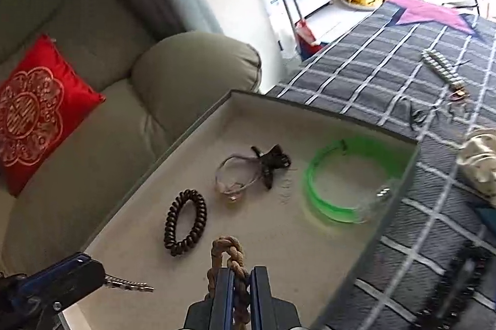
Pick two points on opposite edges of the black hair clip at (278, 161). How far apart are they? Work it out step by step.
Physical size ≈ 2.6 cm
Edges: (260, 167), (289, 158)
Size in pixels = √((289 − 260)² + (167 − 158)²) = 30 px
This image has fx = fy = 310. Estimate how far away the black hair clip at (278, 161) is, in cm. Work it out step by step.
Depth = focal length × physical size ÷ size in pixels = 310 × 2.6 ÷ 30 = 26.9 cm
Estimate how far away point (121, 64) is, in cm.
88.3
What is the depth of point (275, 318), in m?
0.089
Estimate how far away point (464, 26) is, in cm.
31.4
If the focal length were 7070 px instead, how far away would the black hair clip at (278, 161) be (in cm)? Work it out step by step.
Depth = focal length × physical size ÷ size in pixels = 7070 × 2.6 ÷ 30 = 612.7 cm
